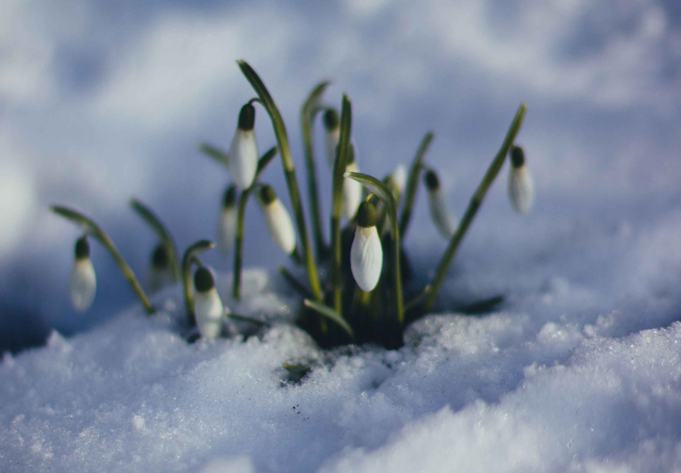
How far off is the spot at pixel <597, 362> from whoever took this picture? 8.5 inches
Would you say the spot at pixel <406, 388> or the spot at pixel <427, 242> is farther from the camera? the spot at pixel <427, 242>
What's the camera's distance to the snowdrop flower at <366, 249>? 8.6 inches
depth of the narrow green leaf at <287, 172> 9.3 inches
Could you work out the distance between the snowdrop flower at <366, 249> and the narrow green leaf at <287, 172>? 1.4 inches
